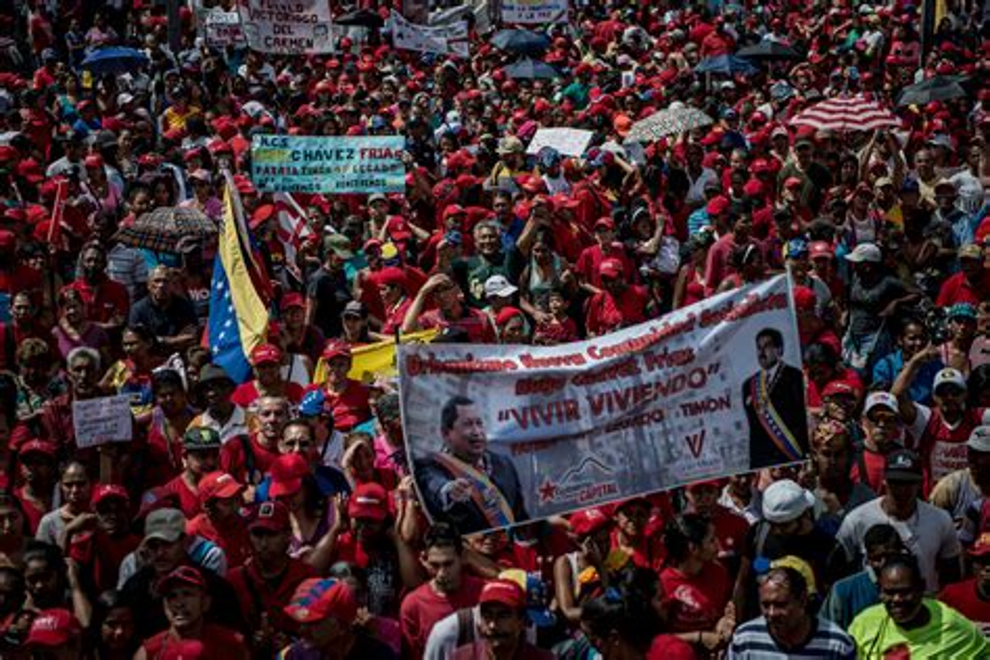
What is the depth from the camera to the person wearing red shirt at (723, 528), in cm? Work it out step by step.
Opposite edges: (692, 484), (747, 555)
True span parallel to the image plane ≈ 37.9 cm
Span in the image = √((747 - 692)² + (555 - 484)²) = 90 px
Focal length ≈ 1730 px
Depth = focal length · true span / span in the image = 1730 · 37.9 / 90 = 728.5 cm
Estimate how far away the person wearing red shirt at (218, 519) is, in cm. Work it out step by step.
Opposite edges: (220, 470), (229, 568)
True span parallel to the image plane ≈ 40.4 cm
Span in the image = √((229 - 220)² + (568 - 470)²) = 98 px
Depth = focal length · true span / span in the image = 1730 · 40.4 / 98 = 713.2 cm
